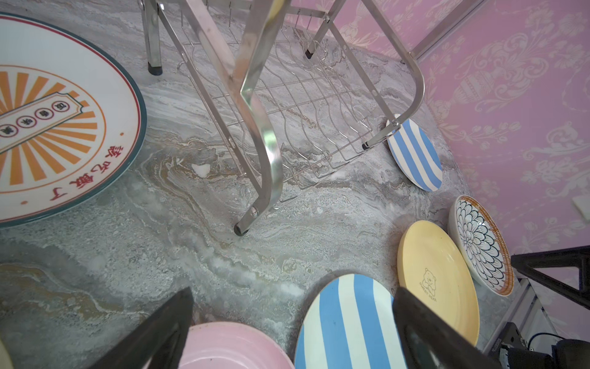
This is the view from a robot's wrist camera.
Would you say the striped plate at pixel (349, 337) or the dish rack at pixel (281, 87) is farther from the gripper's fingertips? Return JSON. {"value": "dish rack"}
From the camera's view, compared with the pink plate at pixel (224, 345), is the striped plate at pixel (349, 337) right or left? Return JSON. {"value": "right"}
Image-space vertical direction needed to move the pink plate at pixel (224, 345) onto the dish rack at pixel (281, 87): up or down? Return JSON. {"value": "up"}
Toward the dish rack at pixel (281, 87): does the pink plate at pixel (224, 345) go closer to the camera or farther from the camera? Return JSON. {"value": "farther"}
